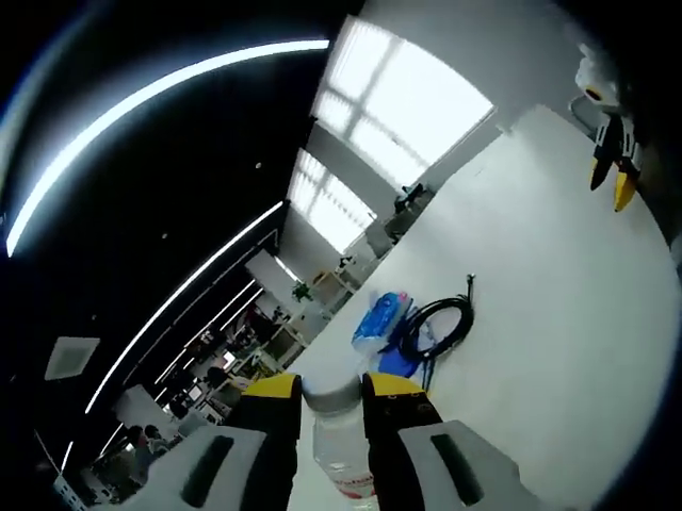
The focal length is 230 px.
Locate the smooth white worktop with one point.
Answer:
(554, 319)

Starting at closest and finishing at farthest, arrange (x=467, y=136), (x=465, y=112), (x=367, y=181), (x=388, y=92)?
(x=465, y=112)
(x=467, y=136)
(x=388, y=92)
(x=367, y=181)

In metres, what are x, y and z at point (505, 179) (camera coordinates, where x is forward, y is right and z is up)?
(0.565, 0.571, 0.307)

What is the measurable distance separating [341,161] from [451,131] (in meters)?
1.955

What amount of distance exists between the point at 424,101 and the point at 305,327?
3309mm

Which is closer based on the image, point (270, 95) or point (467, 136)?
point (467, 136)

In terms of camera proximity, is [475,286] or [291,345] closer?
[475,286]

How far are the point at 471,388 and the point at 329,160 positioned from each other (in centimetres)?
385.3

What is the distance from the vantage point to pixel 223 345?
3.420m

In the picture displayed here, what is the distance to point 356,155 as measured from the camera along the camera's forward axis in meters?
3.000

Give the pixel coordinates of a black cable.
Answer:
(435,325)

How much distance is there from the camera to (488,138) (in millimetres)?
1471

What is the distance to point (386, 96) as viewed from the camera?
192.8 cm

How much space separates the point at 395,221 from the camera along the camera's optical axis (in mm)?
2721

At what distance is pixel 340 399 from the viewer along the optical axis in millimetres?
95

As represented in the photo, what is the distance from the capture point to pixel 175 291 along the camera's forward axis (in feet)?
11.774

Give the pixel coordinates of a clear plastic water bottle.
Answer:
[339, 447]

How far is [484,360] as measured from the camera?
21.3 centimetres

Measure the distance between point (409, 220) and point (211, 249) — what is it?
395.8 centimetres

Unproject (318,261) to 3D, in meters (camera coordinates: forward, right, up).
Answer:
(5.838, -0.543, 0.201)
